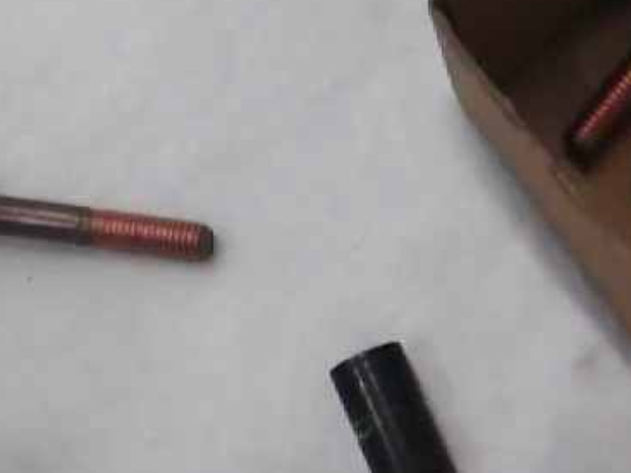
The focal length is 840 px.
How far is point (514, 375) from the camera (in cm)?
20.2
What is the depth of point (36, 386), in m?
0.212
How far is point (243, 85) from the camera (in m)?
0.213
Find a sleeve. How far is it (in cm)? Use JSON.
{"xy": [394, 429], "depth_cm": 18.8}
